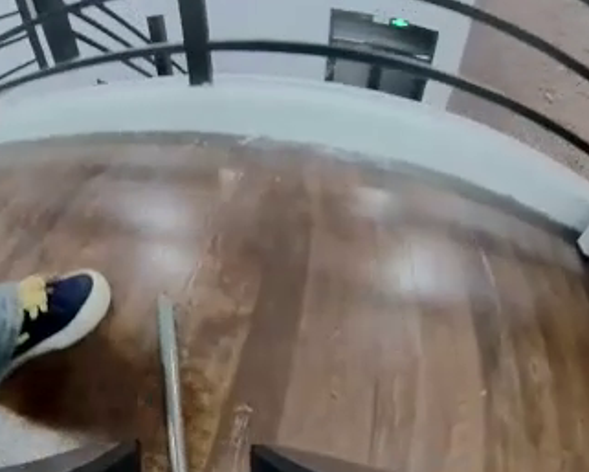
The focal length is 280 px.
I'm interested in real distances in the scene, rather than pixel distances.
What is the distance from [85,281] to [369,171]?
23.84 inches

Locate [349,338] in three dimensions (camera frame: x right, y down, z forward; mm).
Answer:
(72, 121, 337)

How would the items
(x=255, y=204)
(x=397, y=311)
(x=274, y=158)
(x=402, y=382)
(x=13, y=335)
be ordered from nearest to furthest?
(x=13, y=335) < (x=402, y=382) < (x=397, y=311) < (x=255, y=204) < (x=274, y=158)

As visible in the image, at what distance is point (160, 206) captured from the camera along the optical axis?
0.47 metres

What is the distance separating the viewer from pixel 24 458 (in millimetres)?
134

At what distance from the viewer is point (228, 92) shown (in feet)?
2.36

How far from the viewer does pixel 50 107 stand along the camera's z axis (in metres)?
0.69

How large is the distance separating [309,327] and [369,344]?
0.08 metres

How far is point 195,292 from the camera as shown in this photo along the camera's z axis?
0.35 metres

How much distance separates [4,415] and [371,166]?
0.81 meters

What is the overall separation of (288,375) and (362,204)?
0.36 m

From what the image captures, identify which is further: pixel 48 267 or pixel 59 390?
pixel 48 267

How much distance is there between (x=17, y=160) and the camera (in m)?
0.60

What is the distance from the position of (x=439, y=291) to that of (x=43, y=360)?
0.56 meters

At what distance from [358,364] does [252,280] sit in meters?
0.17

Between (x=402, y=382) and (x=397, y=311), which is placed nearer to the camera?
(x=402, y=382)

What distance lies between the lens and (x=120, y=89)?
2.470ft

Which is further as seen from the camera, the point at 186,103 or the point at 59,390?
the point at 186,103

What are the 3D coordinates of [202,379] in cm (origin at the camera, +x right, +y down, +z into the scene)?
(-9.4, 15.4, 26.2)

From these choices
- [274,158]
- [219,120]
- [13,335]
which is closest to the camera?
[13,335]

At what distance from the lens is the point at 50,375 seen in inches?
8.35

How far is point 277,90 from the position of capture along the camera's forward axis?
28.75 inches

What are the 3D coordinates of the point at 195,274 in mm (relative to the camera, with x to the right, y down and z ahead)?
(-136, 51, 369)
